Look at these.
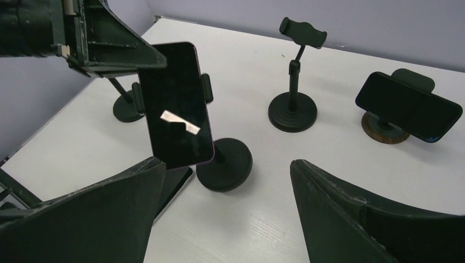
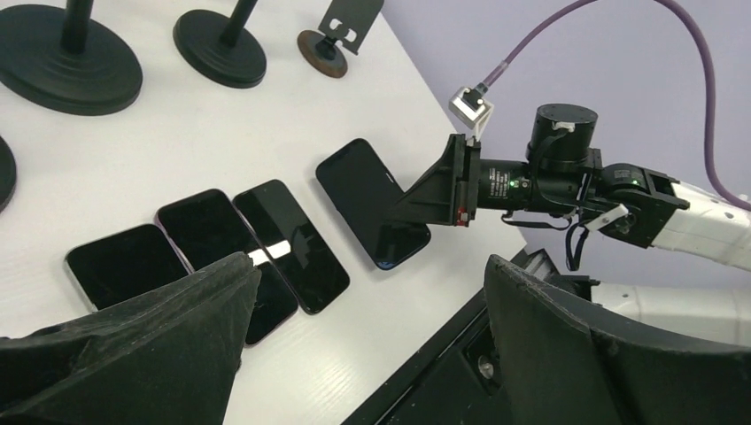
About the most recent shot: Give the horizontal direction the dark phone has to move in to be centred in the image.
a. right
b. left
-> a
